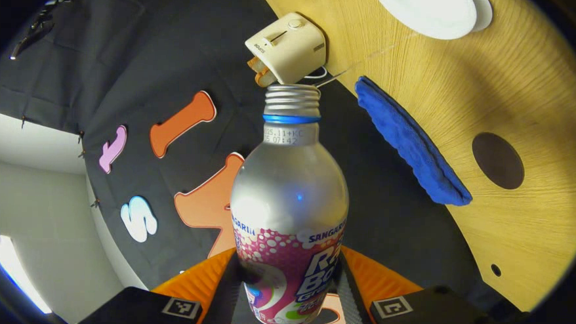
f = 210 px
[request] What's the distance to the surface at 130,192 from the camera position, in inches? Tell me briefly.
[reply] Measured from the camera, the surface at 130,192 is 26.7 inches away.
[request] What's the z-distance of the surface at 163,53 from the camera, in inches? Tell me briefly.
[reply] The surface at 163,53 lies at roughly 20.1 inches from the camera.
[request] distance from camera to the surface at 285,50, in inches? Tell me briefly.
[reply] From where the picture was taken, the surface at 285,50 is about 15.7 inches away.
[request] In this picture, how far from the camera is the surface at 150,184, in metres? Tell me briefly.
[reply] Seen from the camera, the surface at 150,184 lies at a depth of 0.664 metres.
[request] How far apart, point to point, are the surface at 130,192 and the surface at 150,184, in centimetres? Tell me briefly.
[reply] The estimated distance from the surface at 150,184 to the surface at 130,192 is 14.2 centimetres.
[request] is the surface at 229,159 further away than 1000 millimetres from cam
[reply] No
